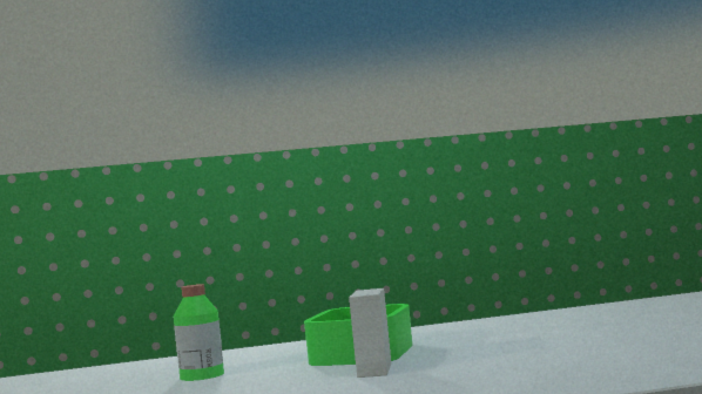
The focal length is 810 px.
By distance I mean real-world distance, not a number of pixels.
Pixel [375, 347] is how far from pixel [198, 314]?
24.6 centimeters.
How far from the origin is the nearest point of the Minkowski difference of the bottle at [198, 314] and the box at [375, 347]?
19.1 centimeters.
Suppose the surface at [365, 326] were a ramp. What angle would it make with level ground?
90°.
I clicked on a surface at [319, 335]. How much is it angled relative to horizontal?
90°.
